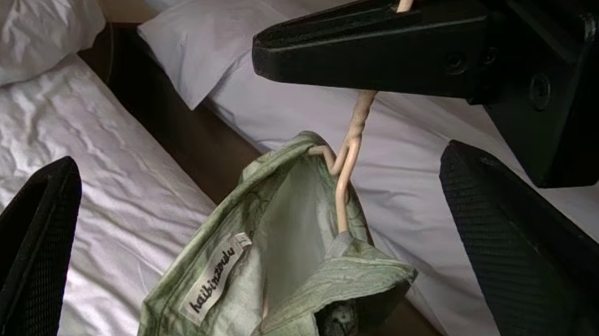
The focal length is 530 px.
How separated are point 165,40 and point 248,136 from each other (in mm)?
403

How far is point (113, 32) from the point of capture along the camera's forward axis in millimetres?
1633

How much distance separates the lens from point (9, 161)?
0.76 metres

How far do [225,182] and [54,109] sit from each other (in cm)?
93.4

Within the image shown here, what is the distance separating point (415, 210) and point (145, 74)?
1.10m

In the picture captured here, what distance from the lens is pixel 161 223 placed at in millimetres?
774

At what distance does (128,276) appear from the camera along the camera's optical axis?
0.66m

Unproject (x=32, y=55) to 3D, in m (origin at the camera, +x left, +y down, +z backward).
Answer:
(0.509, -0.216, -0.937)

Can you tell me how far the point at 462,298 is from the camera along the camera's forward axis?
125.6cm

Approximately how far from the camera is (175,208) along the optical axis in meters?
0.82

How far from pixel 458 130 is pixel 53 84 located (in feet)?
3.21

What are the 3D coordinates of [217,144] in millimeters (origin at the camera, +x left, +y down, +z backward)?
(294, -83, -1817)

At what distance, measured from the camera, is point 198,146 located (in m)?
1.90

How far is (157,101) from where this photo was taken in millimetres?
1945

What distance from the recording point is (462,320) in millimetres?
1260

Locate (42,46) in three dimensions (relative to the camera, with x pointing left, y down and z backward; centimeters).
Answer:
(50.2, -23.9, -96.5)

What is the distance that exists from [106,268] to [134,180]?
21.0 cm
